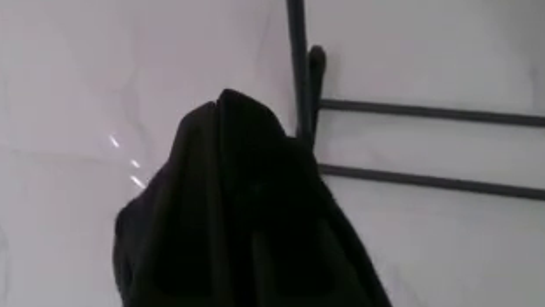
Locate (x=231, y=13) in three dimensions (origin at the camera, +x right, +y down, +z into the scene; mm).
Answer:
(-93, -315, 1265)

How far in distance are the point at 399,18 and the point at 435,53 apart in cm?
11.2

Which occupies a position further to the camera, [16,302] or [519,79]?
[519,79]

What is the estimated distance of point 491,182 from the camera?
3.447ft

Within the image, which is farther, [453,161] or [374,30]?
[374,30]

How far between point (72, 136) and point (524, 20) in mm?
937

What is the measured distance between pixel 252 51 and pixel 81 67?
382mm

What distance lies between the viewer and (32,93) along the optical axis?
1.191m

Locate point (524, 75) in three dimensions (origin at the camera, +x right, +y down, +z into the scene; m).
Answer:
(0.463, -0.147, 1.149)

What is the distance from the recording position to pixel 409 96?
1144 millimetres

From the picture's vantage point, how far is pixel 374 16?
123.7 centimetres

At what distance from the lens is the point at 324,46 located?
47.72 inches

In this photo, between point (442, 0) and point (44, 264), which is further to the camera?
point (442, 0)

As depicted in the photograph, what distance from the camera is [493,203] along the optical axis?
103.4 centimetres

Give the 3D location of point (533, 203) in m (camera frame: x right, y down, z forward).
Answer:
(0.425, 0.081, 1.031)

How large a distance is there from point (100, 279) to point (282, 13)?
0.676 m

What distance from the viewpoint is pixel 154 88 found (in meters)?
1.183

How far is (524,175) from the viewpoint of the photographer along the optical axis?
1.055 m

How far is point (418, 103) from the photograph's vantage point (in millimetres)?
1133

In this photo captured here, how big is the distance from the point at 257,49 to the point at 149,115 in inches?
10.66

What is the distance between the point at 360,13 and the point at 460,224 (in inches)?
19.29
